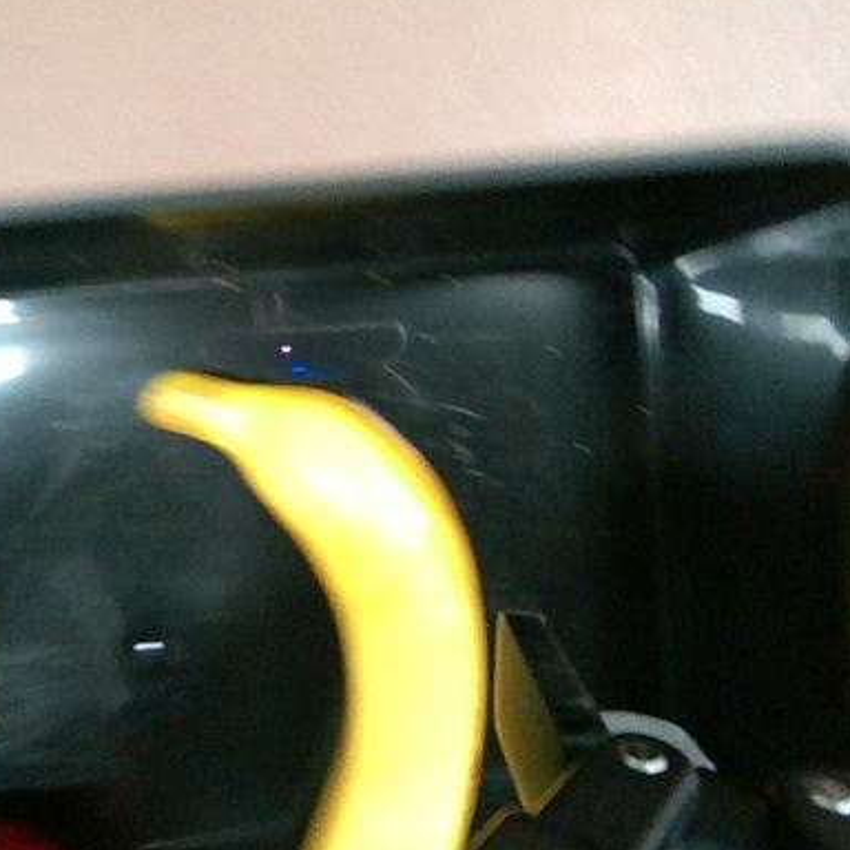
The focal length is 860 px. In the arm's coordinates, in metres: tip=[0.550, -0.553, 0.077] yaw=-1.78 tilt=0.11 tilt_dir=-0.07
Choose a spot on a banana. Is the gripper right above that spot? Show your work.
Banana: pixel (370, 569)
Spot straight below the gripper: (268, 558)
Error right in the picture ≈ 0.026 m
Error up in the picture ≈ 0.008 m
Picture right, in the arm's axes = (cos(yaw), sin(yaw)) = (cos(-1.78), sin(-1.78)) = (-0.208, -0.978)
Picture up, in the arm's axes = (-sin(yaw), cos(yaw)) = (0.978, -0.208)
Move = error right * picture right + error up * picture up = 0.026 * (-0.208, -0.978) + 0.008 * (0.978, -0.208) = (0.002, -0.027) m
Target = tip + move = (0.550, -0.553) + (0.002, -0.027) = (0.552, -0.580) m
Length of the move = sqrt(0.002^2 + (-0.027)^2) = 0.027 m
Lined up (within 0.02 m)? 0.027 >= 0.02, so no
